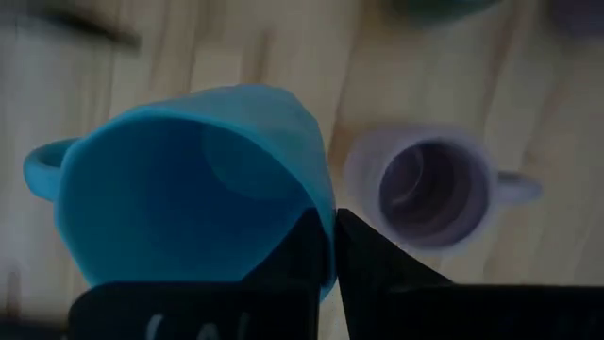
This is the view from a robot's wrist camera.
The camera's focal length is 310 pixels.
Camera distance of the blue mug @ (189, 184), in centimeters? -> It's roughly 15.6 cm from the lens.
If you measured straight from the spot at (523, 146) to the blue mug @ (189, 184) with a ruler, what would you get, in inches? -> About 11.8 in.
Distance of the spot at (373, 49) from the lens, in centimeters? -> 27.2 cm or so.
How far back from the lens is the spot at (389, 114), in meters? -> It's roughly 0.282 m from the lens.
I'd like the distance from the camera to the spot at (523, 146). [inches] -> I'd say 11.4 in.
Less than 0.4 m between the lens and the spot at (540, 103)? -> yep
